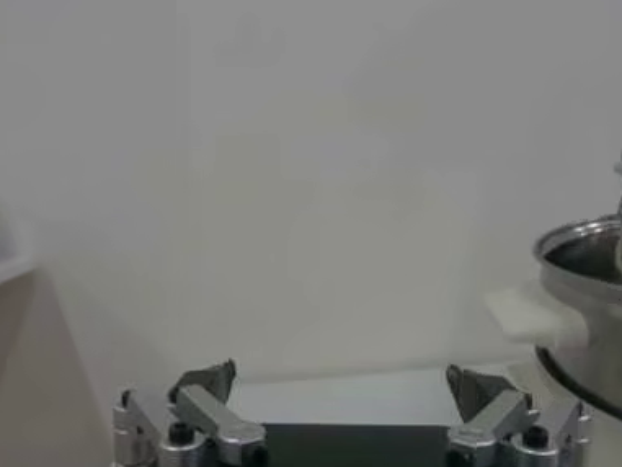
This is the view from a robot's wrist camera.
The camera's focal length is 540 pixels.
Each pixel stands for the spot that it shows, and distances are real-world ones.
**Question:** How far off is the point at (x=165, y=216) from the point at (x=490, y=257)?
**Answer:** 426 mm

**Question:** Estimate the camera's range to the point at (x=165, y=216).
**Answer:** 715 mm

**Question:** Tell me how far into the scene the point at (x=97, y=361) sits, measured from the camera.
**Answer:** 760 mm

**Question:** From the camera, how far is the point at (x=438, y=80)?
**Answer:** 654 mm

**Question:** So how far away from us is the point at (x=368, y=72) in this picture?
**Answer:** 660 mm

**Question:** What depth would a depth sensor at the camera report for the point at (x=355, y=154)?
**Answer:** 678 mm

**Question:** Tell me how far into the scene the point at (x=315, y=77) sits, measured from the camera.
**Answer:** 668 mm

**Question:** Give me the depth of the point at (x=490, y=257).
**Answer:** 682 mm

